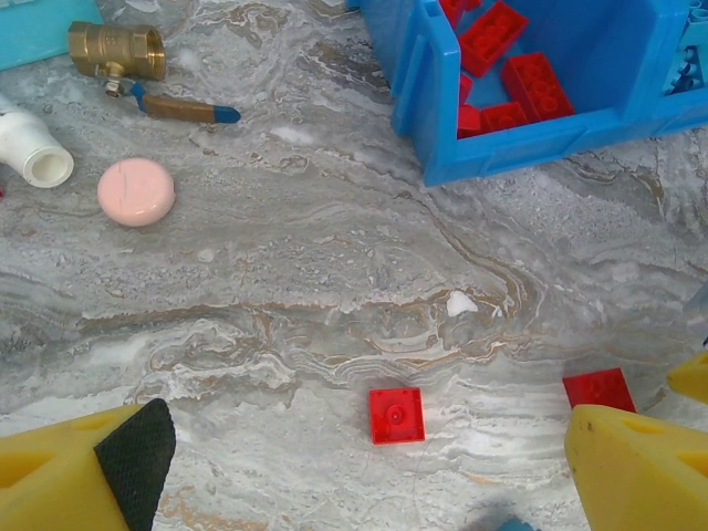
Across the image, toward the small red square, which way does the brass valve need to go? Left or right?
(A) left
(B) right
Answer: B
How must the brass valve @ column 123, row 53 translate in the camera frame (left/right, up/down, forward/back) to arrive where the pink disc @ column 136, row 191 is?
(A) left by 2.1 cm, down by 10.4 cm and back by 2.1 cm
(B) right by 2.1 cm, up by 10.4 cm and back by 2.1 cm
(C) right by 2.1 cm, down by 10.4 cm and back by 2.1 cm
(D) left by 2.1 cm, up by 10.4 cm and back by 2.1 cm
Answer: C
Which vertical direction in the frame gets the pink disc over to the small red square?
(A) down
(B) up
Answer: A
